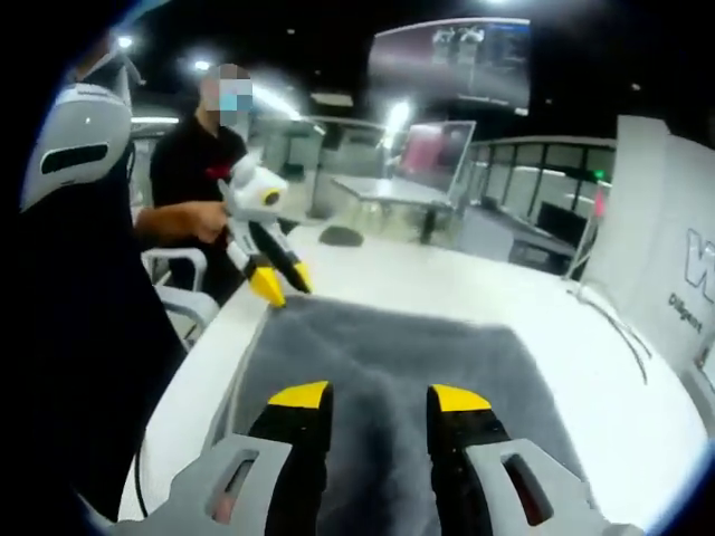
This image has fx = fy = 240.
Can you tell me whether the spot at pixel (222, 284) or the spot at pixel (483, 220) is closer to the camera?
the spot at pixel (222, 284)

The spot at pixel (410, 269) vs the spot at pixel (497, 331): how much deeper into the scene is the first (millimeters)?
roughly 185 millimeters

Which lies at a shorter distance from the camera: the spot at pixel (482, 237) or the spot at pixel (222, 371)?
the spot at pixel (222, 371)

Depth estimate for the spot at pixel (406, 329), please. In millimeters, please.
roughly 269 millimeters

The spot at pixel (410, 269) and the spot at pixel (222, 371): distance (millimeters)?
roughly 392 millimeters

